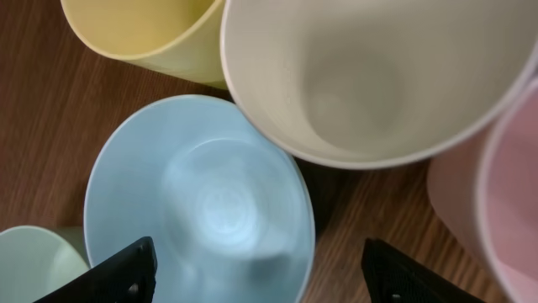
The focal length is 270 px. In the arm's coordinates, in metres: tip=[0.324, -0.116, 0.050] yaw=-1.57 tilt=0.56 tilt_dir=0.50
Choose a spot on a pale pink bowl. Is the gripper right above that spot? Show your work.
Pale pink bowl: at (486, 156)
Spot straight below the gripper: (297, 218)
Gap right in the image ~ 0.058 m
Gap up in the image ~ 0.032 m
Image right, in the arm's axes = (cos(yaw), sin(yaw)) = (cos(-1.57), sin(-1.57)) = (0.001, -1.000)
Image up, in the arm's axes = (-sin(yaw), cos(yaw)) = (1.000, 0.001)
Move = gap right * image right + gap up * image up = 0.058 * (0.001, -1.000) + 0.032 * (1.000, 0.001) = (0.032, -0.058) m
Target = tip + move = (0.324, -0.116) + (0.032, -0.058) = (0.356, -0.174) m
Distance to move = sqrt(0.032**2 + (-0.058)**2) = 0.066 m
Lined up (within 0.02 m)? 0.066 >= 0.02, so no
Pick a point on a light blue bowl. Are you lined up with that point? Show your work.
Light blue bowl: at (197, 185)
Spot straight below the gripper: (297, 218)
Gap right in the image ~ -0.066 m
Gap up in the image ~ 0.016 m
Image right, in the arm's axes = (cos(yaw), sin(yaw)) = (cos(-1.57), sin(-1.57)) = (0.001, -1.000)
Image up, in the arm's axes = (-sin(yaw), cos(yaw)) = (1.000, 0.001)
Move = gap right * image right + gap up * image up = -0.066 * (0.001, -1.000) + 0.016 * (1.000, 0.001) = (0.016, 0.066) m
Target = tip + move = (0.324, -0.116) + (0.016, 0.066) = (0.340, -0.050) m
Distance to move = sqrt(0.016**2 + 0.066**2) = 0.068 m
Lined up (within 0.02 m)? 0.068 >= 0.02, so no
